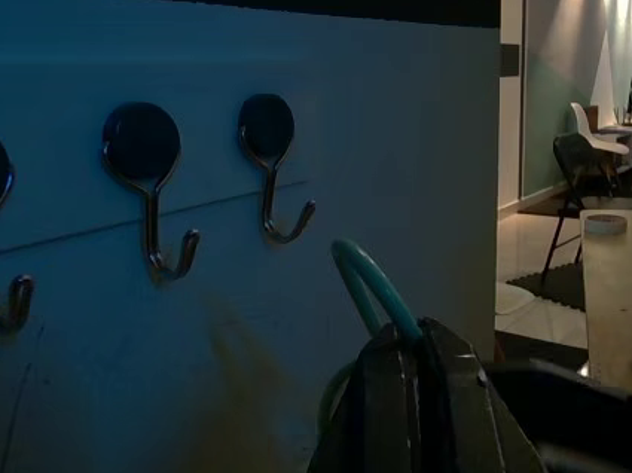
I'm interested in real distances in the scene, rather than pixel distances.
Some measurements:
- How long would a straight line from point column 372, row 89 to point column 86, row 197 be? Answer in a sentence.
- It comes to 12.0 cm.
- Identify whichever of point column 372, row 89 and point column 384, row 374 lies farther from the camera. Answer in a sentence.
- Point column 372, row 89 is further.
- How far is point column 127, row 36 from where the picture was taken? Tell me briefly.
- Estimated at 16.1 cm.
